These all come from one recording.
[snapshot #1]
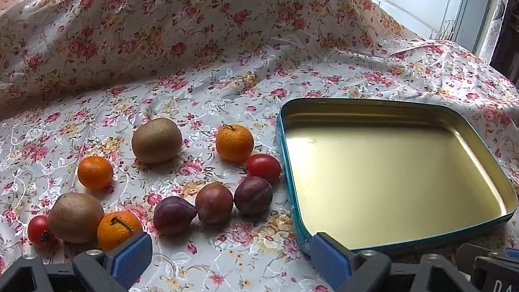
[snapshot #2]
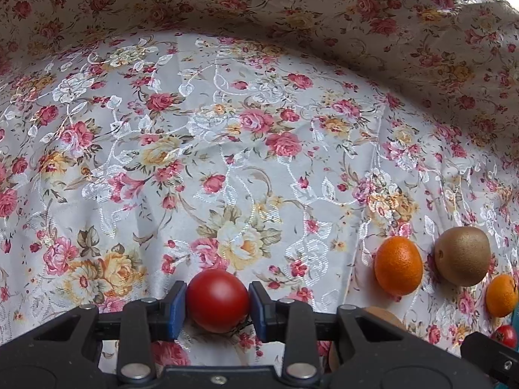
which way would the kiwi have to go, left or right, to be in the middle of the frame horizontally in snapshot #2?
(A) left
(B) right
(A)
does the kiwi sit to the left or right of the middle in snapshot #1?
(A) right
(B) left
(B)
